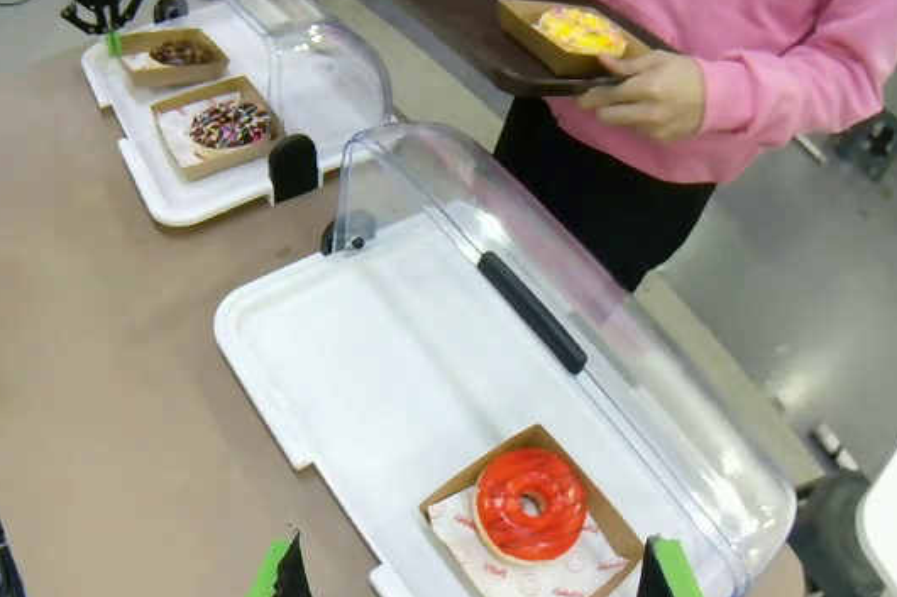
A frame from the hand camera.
The red glazed donut at (537, 476) measures 0.09 meters across.
Along the camera's viewing axis, the brown box at (620, 535) is 0.48 meters out.
The red glazed donut at (537, 476) lies at roughly 0.48 meters from the camera.
The straight-line distance between the brown box at (620, 535) and the red glazed donut at (537, 476) is 0.09 meters.
